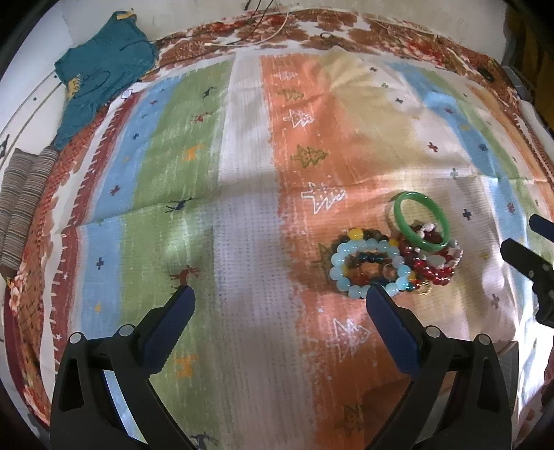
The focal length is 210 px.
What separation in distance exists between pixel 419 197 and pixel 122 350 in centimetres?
27.0

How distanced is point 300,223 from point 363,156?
11.6 cm

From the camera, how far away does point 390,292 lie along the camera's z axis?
0.501ft

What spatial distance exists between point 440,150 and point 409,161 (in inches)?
3.33

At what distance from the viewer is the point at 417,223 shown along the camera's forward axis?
193 mm

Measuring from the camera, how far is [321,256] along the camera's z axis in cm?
18.5

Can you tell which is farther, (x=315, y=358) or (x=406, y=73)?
(x=406, y=73)

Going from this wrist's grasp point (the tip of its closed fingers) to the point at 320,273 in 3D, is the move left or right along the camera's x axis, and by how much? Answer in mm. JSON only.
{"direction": "right", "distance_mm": 34}

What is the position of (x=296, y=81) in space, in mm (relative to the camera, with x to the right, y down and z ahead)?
(28, -252, 303)

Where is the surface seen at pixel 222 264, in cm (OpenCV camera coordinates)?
(-5.1, 3.2, 18.0)

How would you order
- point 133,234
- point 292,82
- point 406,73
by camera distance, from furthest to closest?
point 406,73 > point 292,82 > point 133,234

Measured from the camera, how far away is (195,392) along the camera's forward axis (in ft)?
0.430

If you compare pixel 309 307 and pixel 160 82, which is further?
pixel 160 82

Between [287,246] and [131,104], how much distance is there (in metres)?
0.491

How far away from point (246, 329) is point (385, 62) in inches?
24.17

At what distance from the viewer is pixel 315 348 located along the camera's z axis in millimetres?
148

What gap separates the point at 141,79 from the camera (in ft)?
1.312

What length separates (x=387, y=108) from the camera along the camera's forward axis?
0.269 meters

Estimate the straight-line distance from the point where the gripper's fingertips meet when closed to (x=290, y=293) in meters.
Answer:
0.044

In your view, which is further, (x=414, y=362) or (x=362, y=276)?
(x=362, y=276)

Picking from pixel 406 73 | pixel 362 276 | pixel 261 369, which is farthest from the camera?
pixel 406 73

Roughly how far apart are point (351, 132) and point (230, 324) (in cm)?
25.9

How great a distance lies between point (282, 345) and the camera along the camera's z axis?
15.0 centimetres

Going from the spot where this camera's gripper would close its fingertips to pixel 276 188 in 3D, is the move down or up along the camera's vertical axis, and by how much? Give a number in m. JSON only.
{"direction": "up", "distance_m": 0.073}

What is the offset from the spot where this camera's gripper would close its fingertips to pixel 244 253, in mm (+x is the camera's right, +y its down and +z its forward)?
(-31, -12, 54)

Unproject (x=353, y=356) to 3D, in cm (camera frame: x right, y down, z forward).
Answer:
(6.0, 10.7, 14.7)

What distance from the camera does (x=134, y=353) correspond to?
53mm
